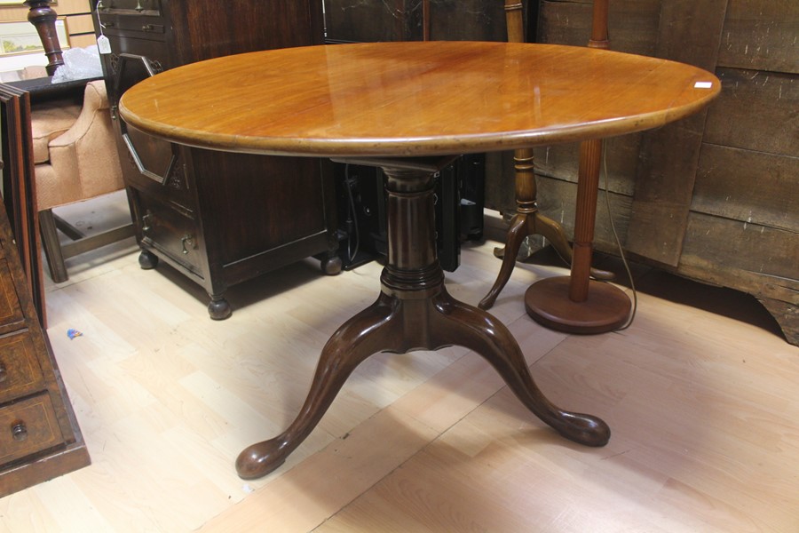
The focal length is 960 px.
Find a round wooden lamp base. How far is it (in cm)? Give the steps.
Location: (577, 314)
Edges: (525, 301), (628, 312)
Size in the image = √((628 - 525)² + (312 - 301)²) = 104 px
True size ≈ 26.6 cm
Distance = focal length · true size / size in the image = 960 · 26.6 / 104 = 245.5 cm
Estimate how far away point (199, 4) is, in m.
2.311
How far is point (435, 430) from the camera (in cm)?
208.8
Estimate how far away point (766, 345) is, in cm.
233.6
